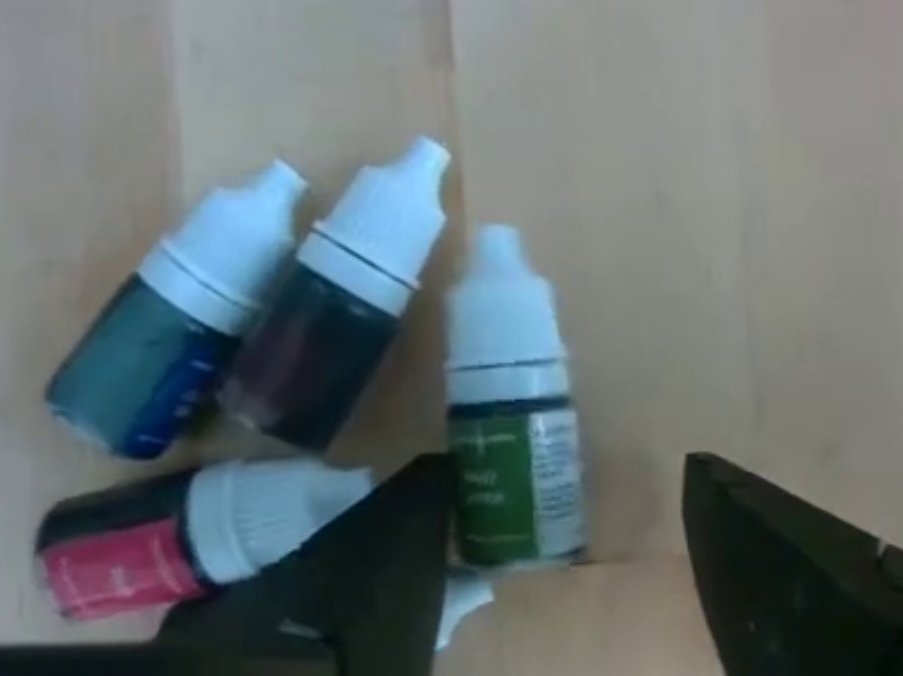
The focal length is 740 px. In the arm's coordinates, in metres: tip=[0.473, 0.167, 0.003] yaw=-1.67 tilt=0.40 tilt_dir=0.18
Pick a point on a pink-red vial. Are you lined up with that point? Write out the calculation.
Pink-red vial: at (162, 541)
Going straight down, the gripper lands at: (581, 491)
Offset right in the picture ≈ -0.057 m
Offset up in the picture ≈ -0.006 m
Picture right, in the arm's axes = (cos(yaw), sin(yaw)) = (cos(-1.67), sin(-1.67)) = (-0.099, -0.995)
Picture up, in the arm's axes = (-sin(yaw), cos(yaw)) = (0.995, -0.099)
Move = offset right × picture right + offset up × picture up = -0.057 × (-0.099, -0.995) + (-0.006) × (0.995, -0.099) = (0.000, 0.057) m
Target = tip + move = (0.473, 0.167) + (0.000, 0.057) = (0.473, 0.224) m
Length of the move = √(0.000² + 0.057²) = 0.057 m
Lined up (within 0.02 m)? 0.057 ≥ 0.02, so no
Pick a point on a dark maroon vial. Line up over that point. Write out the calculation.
Dark maroon vial: at (334, 325)
Going straight down, the gripper lands at: (581, 491)
Offset right in the picture ≈ -0.034 m
Offset up in the picture ≈ 0.024 m
Picture right, in the arm's axes = (cos(yaw), sin(yaw)) = (cos(-1.67), sin(-1.67)) = (-0.099, -0.995)
Picture up, in the arm's axes = (-sin(yaw), cos(yaw)) = (0.995, -0.099)
Move = offset right × picture right + offset up × picture up = -0.034 × (-0.099, -0.995) + 0.024 × (0.995, -0.099) = (0.027, 0.031) m
Target = tip + move = (0.473, 0.167) + (0.027, 0.031) = (0.500, 0.198) m
Length of the move = √(0.027² + 0.031²) = 0.041 m
Already lined up (within 0.02 m)? 0.041 ≥ 0.02, so no
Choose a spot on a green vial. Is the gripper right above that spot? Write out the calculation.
Green vial: at (513, 457)
Going straight down, the gripper lands at: (581, 491)
Offset right in the picture ≈ -0.009 m
Offset up in the picture ≈ 0.006 m
Picture right, in the arm's axes = (cos(yaw), sin(yaw)) = (cos(-1.67), sin(-1.67)) = (-0.099, -0.995)
Picture up, in the arm's axes = (-sin(yaw), cos(yaw)) = (0.995, -0.099)
Move = offset right × picture right + offset up × picture up = -0.009 × (-0.099, -0.995) + 0.006 × (0.995, -0.099) = (0.007, 0.008) m
Target = tip + move = (0.473, 0.167) + (0.007, 0.008) = (0.480, 0.175) m
Length of the move = √(0.007² + 0.008²) = 0.011 m
Lined up (within 0.02 m)? 0.011 < 0.02, so yes
